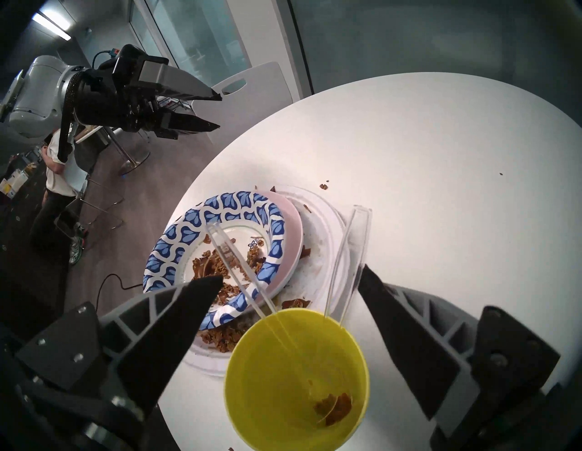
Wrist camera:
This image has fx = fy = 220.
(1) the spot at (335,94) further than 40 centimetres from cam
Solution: Yes.
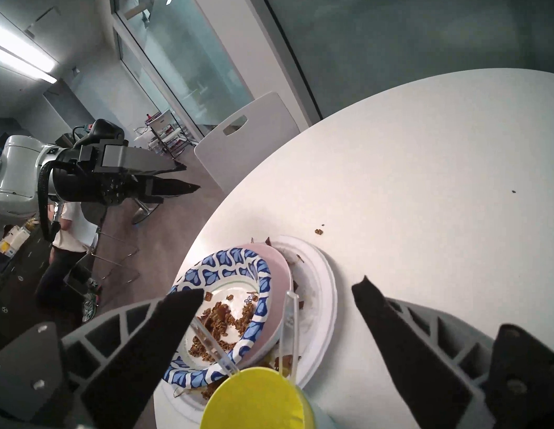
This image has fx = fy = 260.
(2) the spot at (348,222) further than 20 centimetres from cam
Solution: Yes.
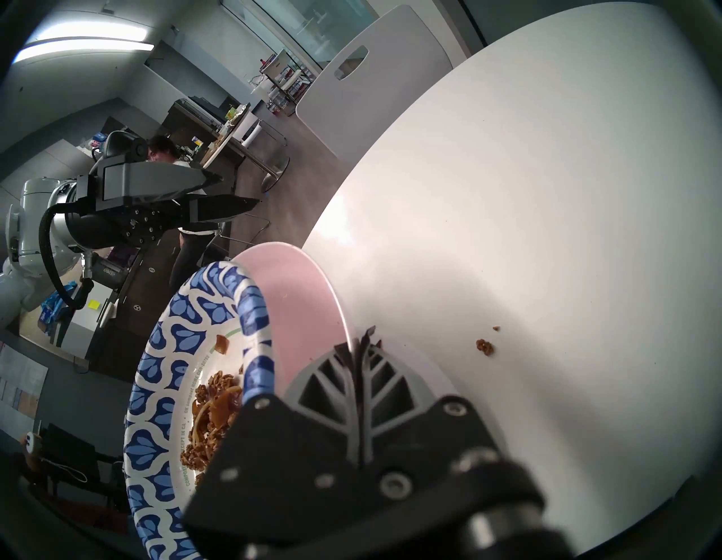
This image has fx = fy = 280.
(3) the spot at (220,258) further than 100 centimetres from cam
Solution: Yes.
